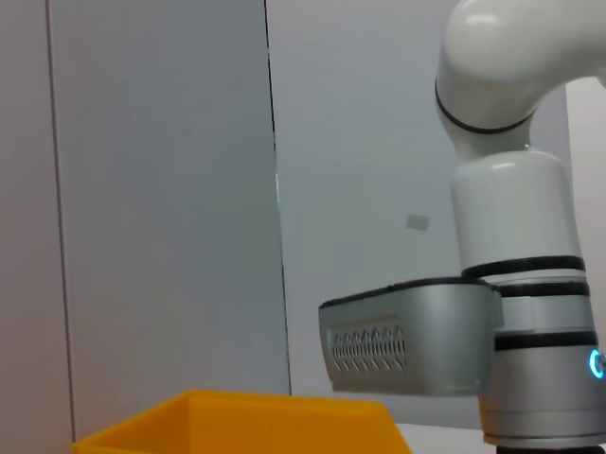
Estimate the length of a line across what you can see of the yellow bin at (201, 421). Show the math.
True size ≈ 20.9 cm
Opposite edges: (123, 422), (392, 422)
Apparent size = 392 - 123 = 269 px
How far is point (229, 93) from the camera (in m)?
0.763
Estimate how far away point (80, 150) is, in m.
0.512
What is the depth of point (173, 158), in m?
0.636
